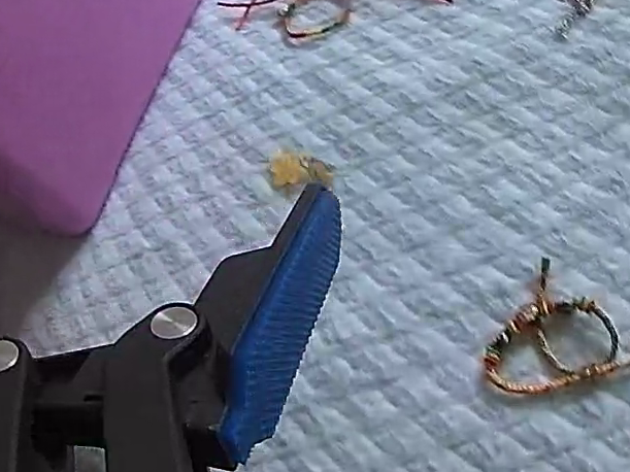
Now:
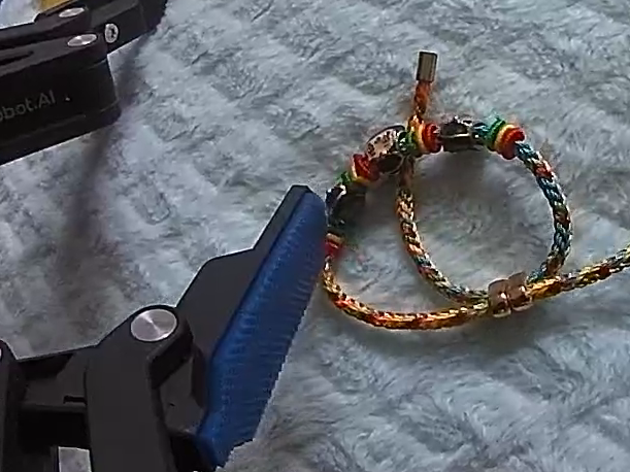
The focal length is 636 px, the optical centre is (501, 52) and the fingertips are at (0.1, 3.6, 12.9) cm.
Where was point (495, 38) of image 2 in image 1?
[576, 258]
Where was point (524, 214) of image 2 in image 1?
[587, 343]
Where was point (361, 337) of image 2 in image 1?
[498, 394]
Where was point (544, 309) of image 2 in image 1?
[603, 381]
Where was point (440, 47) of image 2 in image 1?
[550, 258]
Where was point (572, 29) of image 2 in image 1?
[614, 259]
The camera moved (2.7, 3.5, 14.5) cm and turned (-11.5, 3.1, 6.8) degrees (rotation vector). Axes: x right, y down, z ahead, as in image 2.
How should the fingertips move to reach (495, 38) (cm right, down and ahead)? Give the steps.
In image 1: (576, 258)
Lens distortion: too large to triangulate
Estimated depth ≈ 13.9 cm
Right of the camera = (x - centre x) * depth / focal length = (495 - 501) * 13.9 / 636 = -0.1 cm
Down from the camera = (y - centre y) * depth / focal length = (38 - 52) * 13.9 / 636 = -0.3 cm
Offset = (right, down, depth) - fingertips = (-0.1, -0.3, 13.9) - (0.1, 3.6, 12.9) = (-0.2, -3.9, 1.0) cm
Between the fingers? no
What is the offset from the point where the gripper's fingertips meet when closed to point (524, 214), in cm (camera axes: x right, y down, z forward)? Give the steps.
In image 1: (587, 343)
Lens distortion: too large to triangulate
Estimated depth ≈ 12.1 cm
Right of the camera = (x - centre x) * depth / focal length = (524 - 501) * 12.1 / 636 = 0.4 cm
Down from the camera = (y - centre y) * depth / focal length = (214 - 52) * 12.1 / 636 = 3.1 cm
Offset = (right, down, depth) - fingertips = (0.4, 3.1, 12.1) - (0.1, 3.6, 12.9) = (0.3, -0.5, -0.8) cm
Between the fingers? yes
